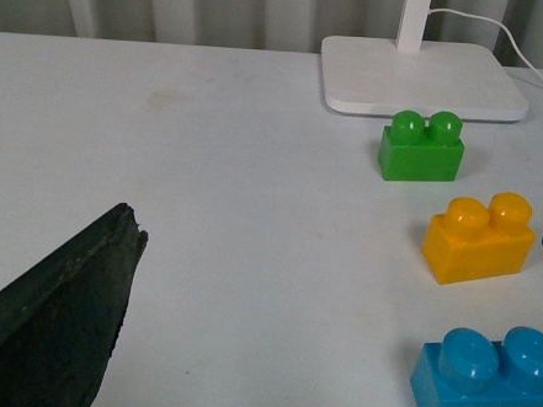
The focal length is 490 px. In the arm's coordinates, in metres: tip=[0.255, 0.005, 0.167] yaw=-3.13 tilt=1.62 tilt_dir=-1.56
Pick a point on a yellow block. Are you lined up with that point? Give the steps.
Yellow block: pixel (478, 239)
Where the gripper would land, going straight down: below the image
Error right in the image ≈ 0.117 m
Error up in the image ≈ 0.168 m
Image right, in the arm's axes = (cos(yaw), sin(yaw)) = (cos(-3.13), sin(-3.13)) = (-1.000, -0.012)
Image up, in the arm's axes = (-sin(yaw), cos(yaw)) = (0.012, -1.000)
Move = error right * image right + error up * image up = 0.117 * (-1.000, -0.012) + 0.168 * (0.012, -1.000) = (-0.115, -0.169) m
Goal = tip + move = (0.255, 0.005) + (-0.115, -0.169) = (0.140, -0.164) m
Length of the move = sqrt((-0.115)^2 + (-0.169)^2) = 0.204 m
Lined up (within 0.02 m)? 0.204 >= 0.02, so no
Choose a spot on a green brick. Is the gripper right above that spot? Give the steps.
Green brick: pixel (422, 148)
Where the gripper would land, going straight down: below the image
Error right in the image ≈ 0.104 m
Error up in the image ≈ 0.271 m
Image right, in the arm's axes = (cos(yaw), sin(yaw)) = (cos(-3.13), sin(-3.13)) = (-1.000, -0.012)
Image up, in the arm's axes = (-sin(yaw), cos(yaw)) = (0.012, -1.000)
Move = error right * image right + error up * image up = 0.104 * (-1.000, -0.012) + 0.271 * (0.012, -1.000) = (-0.101, -0.272) m
Goal = tip + move = (0.255, 0.005) + (-0.101, -0.272) = (0.154, -0.267) m
Length of the move = sqrt((-0.101)^2 + (-0.272)^2) = 0.290 m
Lined up (within 0.02 m)? 0.290 >= 0.02, so no
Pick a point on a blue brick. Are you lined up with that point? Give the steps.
Blue brick: pixel (506, 378)
Where the gripper would land, going straight down: below the image
Error right in the image ≈ 0.098 m
Error up in the image ≈ 0.070 m
Image right, in the arm's axes = (cos(yaw), sin(yaw)) = (cos(-3.13), sin(-3.13)) = (-1.000, -0.012)
Image up, in the arm's axes = (-sin(yaw), cos(yaw)) = (0.012, -1.000)
Move = error right * image right + error up * image up = 0.098 * (-1.000, -0.012) + 0.070 * (0.012, -1.000) = (-0.097, -0.071) m
Goal = tip + move = (0.255, 0.005) + (-0.097, -0.071) = (0.158, -0.066) m
Length of the move = sqrt((-0.097)^2 + (-0.071)^2) = 0.120 m
Lined up (within 0.02 m)? 0.120 >= 0.02, so no
